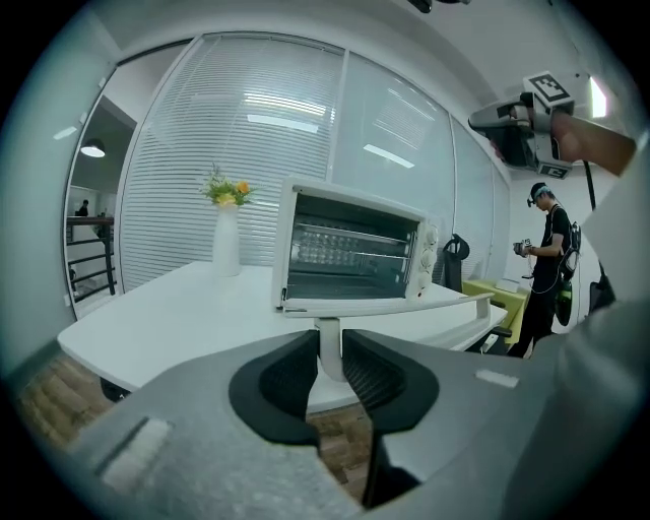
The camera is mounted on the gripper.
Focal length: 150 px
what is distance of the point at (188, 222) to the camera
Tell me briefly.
I'd say 0.541 m.
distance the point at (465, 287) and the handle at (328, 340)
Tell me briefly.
Looks like 1.661 m.
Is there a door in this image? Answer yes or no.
yes
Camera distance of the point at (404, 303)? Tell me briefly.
It's 0.380 m away.
